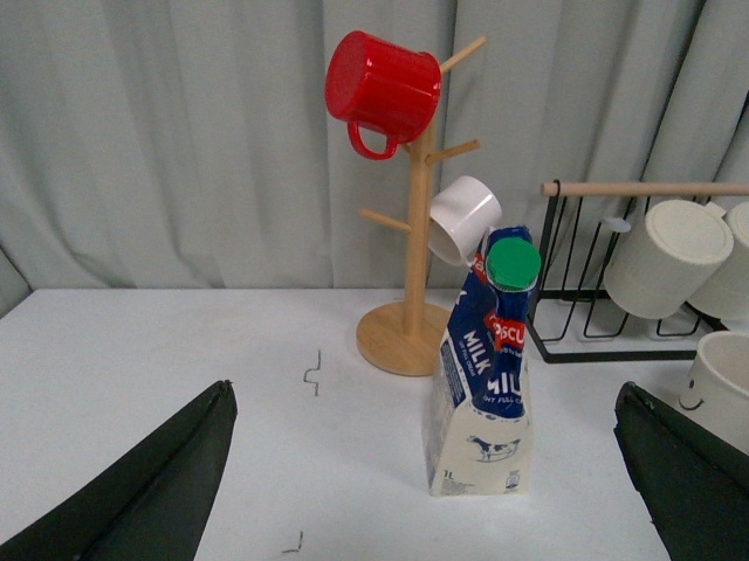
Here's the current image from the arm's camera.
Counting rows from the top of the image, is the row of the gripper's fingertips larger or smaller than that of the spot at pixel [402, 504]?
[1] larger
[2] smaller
2
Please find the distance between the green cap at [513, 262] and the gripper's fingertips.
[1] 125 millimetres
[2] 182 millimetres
2
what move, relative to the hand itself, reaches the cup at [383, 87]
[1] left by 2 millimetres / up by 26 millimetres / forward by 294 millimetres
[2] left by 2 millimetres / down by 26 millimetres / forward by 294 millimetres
1
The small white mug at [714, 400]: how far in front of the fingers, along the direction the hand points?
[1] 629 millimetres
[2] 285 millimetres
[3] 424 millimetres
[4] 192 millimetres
4
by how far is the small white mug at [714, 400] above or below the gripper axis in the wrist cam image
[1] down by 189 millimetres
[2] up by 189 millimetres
1
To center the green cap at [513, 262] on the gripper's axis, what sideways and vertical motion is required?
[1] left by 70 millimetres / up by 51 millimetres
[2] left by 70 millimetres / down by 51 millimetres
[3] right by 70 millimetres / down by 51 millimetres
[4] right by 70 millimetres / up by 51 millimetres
3
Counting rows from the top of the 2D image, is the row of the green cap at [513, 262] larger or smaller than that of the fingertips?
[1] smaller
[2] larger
1
